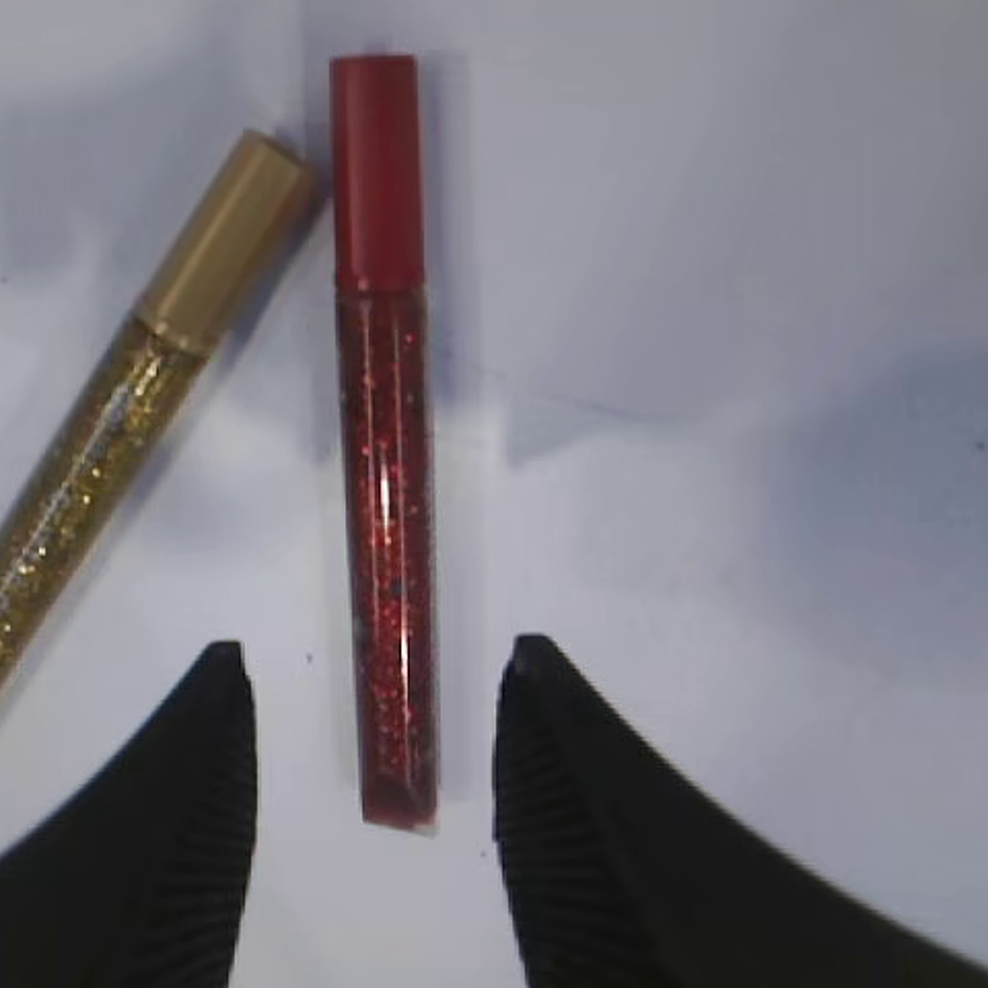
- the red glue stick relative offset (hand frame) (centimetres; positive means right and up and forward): [0, 0, 4]
